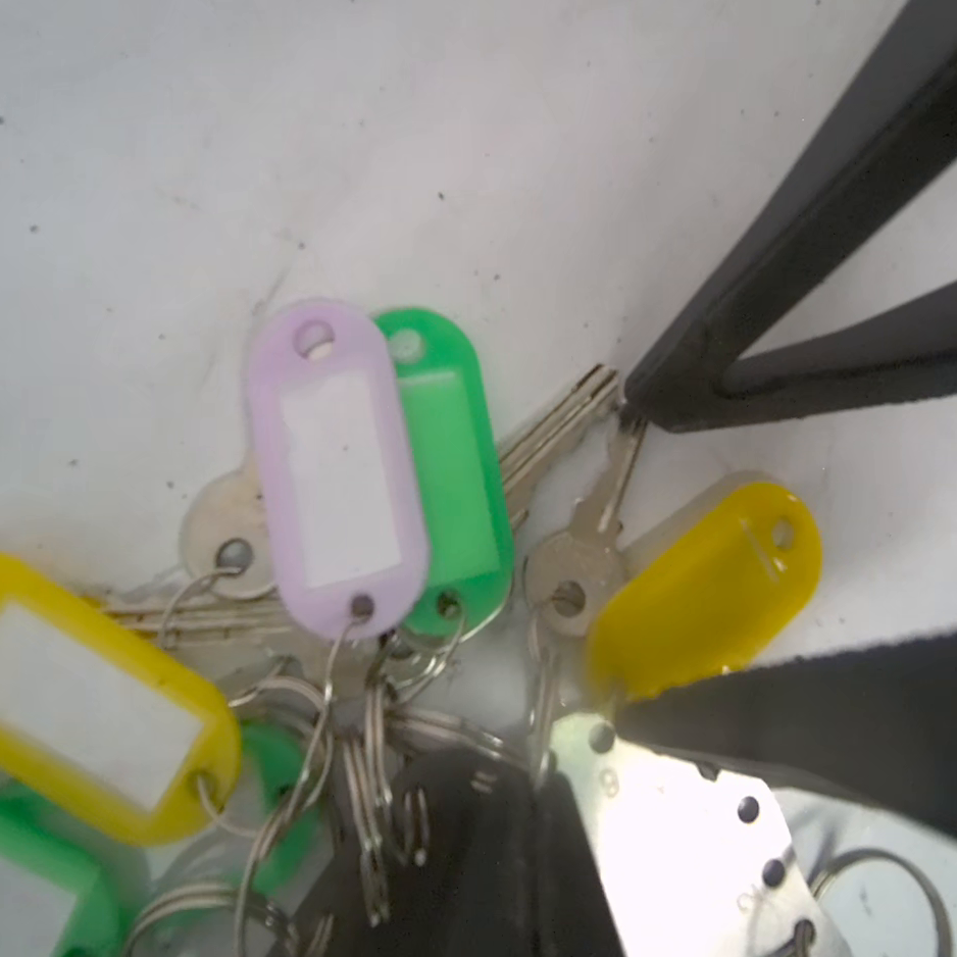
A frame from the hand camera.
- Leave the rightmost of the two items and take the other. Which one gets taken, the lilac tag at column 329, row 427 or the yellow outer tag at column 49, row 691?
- the yellow outer tag
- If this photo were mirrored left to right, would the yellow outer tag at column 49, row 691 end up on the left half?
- no
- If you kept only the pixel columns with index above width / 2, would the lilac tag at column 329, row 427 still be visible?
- no
